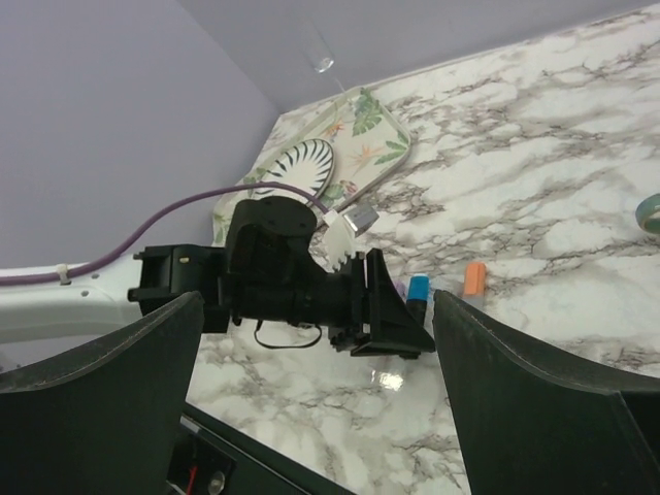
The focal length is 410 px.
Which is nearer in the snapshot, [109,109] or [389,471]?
[389,471]

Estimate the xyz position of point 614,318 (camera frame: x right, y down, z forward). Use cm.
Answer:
(27.1, 6.6, 38.5)

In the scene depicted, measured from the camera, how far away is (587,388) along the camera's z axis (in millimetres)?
61

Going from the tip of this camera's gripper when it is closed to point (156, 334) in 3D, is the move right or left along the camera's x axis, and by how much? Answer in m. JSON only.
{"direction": "left", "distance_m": 0.042}

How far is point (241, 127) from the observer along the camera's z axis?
100.3 cm

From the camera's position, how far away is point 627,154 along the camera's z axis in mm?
460

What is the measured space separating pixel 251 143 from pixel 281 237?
75.2 centimetres

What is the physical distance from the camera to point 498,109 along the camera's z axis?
2.018ft

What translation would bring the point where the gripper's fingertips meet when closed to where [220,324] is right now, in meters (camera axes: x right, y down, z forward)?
(-0.096, 0.048, 0.217)

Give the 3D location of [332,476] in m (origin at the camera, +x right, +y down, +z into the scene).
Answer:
(0.000, 0.265, 0.468)

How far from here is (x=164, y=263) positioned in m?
0.354

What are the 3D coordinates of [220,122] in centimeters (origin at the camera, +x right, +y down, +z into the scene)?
(-26.7, -30.3, 95.8)

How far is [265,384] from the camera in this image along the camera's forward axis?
0.605 metres

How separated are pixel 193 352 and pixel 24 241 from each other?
72.7 cm

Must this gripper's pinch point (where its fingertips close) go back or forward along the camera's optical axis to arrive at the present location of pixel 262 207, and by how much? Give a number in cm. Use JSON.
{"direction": "forward", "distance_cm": 19.3}

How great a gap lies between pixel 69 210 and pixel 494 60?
79.5 cm

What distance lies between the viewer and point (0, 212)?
659 mm

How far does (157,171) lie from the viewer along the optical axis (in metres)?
0.850

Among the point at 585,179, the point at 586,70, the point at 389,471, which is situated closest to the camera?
the point at 389,471

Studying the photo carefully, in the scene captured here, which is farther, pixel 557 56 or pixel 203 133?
pixel 203 133

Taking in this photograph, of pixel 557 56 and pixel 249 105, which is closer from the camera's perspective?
pixel 557 56

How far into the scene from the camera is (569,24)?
0.620m

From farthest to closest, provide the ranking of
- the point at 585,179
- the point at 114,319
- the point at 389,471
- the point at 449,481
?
the point at 585,179 > the point at 389,471 > the point at 449,481 > the point at 114,319

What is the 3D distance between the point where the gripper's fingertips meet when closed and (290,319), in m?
0.251

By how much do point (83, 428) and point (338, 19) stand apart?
2.773 ft

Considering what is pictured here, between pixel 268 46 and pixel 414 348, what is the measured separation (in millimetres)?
771

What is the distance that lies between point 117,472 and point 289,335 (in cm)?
54.4
